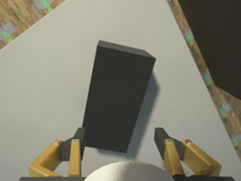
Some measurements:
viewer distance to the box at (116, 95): 28 cm
